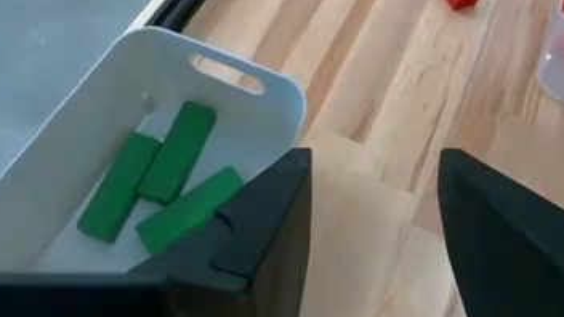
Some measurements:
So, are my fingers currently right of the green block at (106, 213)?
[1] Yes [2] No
1
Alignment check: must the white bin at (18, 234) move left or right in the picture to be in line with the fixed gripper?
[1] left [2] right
2
